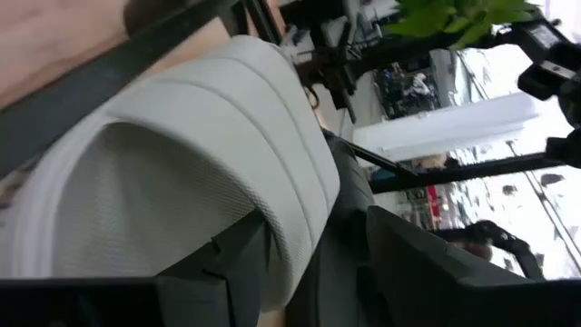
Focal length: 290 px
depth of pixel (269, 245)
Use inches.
3.8 in
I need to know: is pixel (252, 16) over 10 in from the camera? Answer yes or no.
yes
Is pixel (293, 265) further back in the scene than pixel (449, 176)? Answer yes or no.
no
